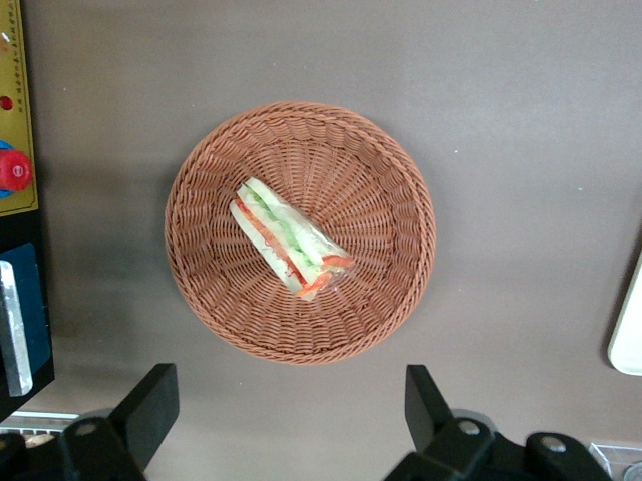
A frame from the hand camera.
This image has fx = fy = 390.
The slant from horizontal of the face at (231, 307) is 51°.
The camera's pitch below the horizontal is 74°.
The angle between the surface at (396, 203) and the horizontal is 59°.
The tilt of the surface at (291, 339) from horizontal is 51°.
